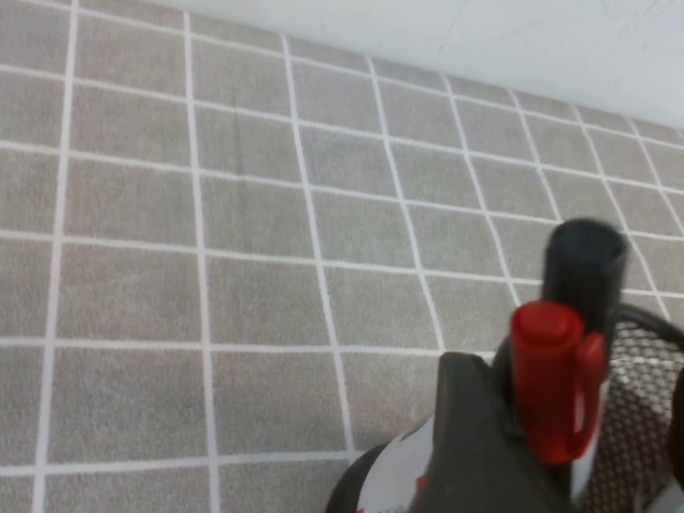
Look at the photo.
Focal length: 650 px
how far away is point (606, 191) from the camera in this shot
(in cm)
37.3

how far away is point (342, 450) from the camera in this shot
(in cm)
22.3

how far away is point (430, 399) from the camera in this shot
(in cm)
24.8

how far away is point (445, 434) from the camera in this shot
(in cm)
8.3

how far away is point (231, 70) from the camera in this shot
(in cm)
30.5

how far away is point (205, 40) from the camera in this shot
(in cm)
31.0

